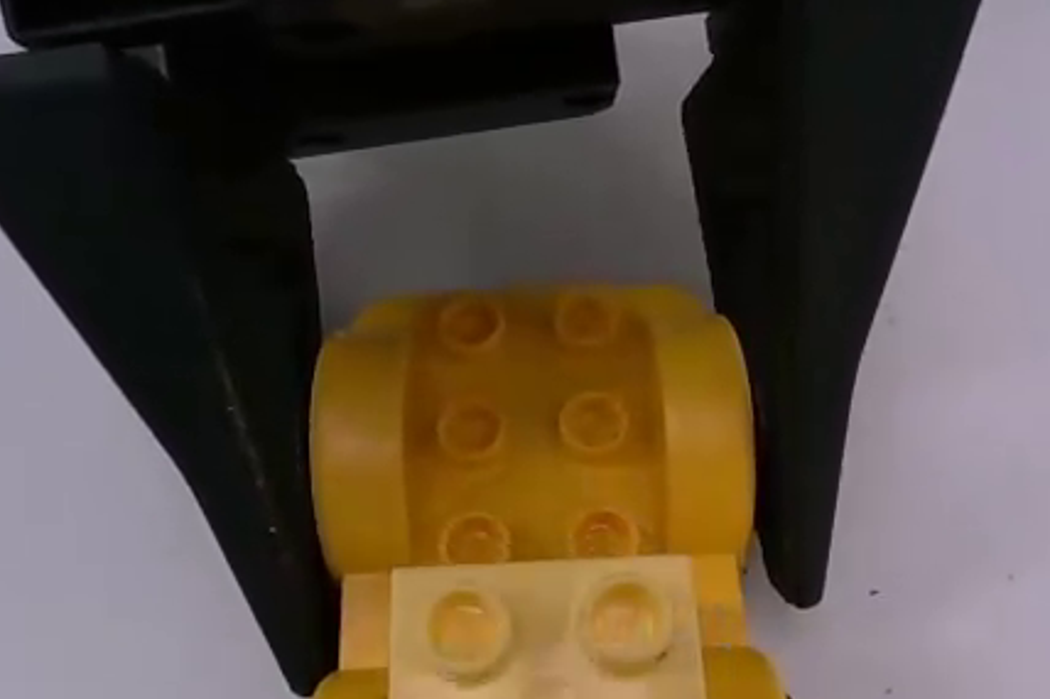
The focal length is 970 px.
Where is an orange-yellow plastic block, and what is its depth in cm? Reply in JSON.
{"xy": [501, 427], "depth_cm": 11.2}
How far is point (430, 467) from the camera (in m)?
0.113
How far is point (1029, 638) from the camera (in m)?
0.143
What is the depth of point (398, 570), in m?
0.104
